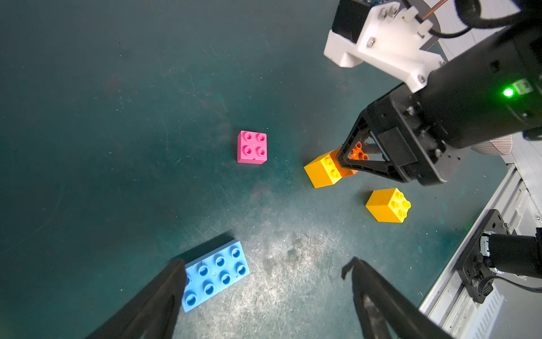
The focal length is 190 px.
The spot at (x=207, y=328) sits 18.0 centimeters from the camera.
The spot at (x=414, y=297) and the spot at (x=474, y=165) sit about 34.4 centimeters from each other.
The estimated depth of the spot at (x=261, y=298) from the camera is 20.2 centimeters.
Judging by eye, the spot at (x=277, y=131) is 25.2 centimeters from the camera.
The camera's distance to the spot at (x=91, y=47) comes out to 19.4 centimeters.
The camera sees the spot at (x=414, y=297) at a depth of 28.0 centimeters.
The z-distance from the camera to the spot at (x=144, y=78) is 20.6 centimeters.
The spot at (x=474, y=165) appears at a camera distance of 42.9 centimeters.
